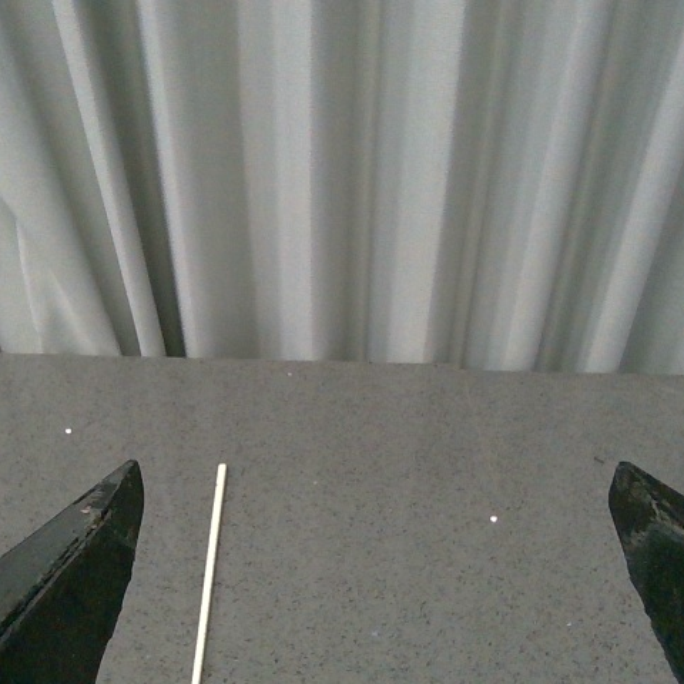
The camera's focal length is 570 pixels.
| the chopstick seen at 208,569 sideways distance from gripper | left 90 millimetres |
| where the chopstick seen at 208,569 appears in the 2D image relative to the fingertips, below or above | below |
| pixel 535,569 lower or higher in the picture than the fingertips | lower |
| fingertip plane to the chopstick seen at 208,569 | 205 millimetres |
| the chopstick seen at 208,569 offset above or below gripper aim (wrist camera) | down 282 millimetres |
